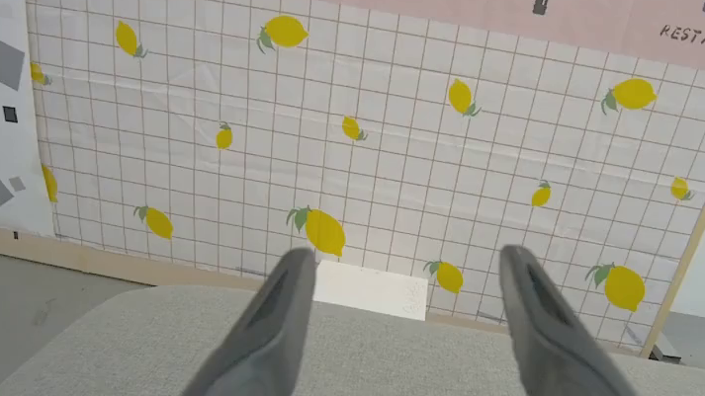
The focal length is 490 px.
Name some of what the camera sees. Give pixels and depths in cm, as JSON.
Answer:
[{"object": "box", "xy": [369, 290], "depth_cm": 90.3}, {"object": "lemon-patterned wall panel", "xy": [369, 157], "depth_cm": 90.6}]

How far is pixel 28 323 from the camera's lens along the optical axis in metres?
0.939

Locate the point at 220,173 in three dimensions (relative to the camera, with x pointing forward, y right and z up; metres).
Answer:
(0.965, -0.255, 0.048)

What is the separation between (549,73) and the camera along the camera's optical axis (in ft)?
2.648

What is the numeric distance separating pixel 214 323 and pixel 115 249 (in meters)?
0.764

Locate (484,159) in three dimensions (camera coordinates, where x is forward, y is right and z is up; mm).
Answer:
(871, 238, 71)

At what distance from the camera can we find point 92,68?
0.936m

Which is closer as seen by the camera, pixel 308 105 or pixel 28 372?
pixel 28 372

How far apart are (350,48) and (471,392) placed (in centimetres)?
64.7

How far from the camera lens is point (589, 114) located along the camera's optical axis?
814mm

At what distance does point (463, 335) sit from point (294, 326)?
1.171 feet

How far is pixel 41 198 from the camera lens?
1.050m

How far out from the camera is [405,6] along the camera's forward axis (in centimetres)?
81.2

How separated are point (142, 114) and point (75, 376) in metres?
0.703

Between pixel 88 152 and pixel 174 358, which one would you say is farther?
pixel 88 152

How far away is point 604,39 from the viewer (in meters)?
0.777

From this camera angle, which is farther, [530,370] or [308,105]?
[308,105]

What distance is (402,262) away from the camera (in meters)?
0.963
